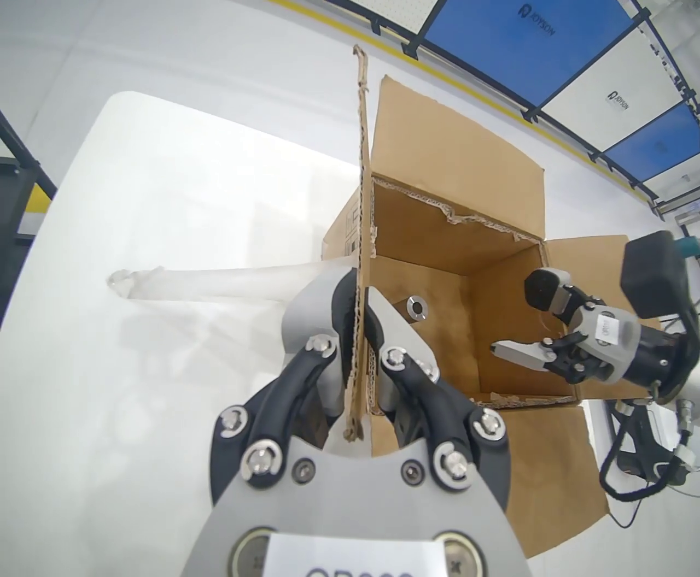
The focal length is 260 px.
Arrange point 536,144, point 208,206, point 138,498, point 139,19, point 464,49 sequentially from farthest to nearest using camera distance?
point 536,144
point 464,49
point 139,19
point 208,206
point 138,498

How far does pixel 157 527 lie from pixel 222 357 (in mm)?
171

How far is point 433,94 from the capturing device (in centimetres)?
186.4

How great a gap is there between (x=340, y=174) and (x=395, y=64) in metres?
1.917

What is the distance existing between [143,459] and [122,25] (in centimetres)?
174.5

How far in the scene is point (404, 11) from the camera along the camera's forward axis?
1.664m

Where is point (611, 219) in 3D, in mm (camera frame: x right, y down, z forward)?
(2831, -768, 2725)

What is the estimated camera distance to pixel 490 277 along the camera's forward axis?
0.462 metres

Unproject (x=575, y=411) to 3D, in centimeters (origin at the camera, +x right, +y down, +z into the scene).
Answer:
(27.9, 15.7, 31.6)

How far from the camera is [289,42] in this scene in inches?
55.00

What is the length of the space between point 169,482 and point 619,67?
12.089 ft

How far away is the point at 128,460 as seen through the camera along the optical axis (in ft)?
0.791

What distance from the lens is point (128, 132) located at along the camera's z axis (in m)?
0.329

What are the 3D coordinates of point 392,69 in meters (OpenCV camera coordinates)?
(0.246, -1.512, 1.735)

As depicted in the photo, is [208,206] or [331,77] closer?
[208,206]

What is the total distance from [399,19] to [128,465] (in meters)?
2.583

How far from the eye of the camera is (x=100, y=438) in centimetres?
23.7

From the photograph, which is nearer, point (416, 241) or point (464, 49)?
point (416, 241)

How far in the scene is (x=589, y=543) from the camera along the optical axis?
1252mm

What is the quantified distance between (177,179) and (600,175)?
4.343 metres

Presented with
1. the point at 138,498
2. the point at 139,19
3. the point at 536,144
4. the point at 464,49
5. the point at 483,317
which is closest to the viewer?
the point at 138,498

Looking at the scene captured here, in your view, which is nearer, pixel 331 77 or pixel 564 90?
pixel 331 77

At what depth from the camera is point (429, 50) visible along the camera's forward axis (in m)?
1.934
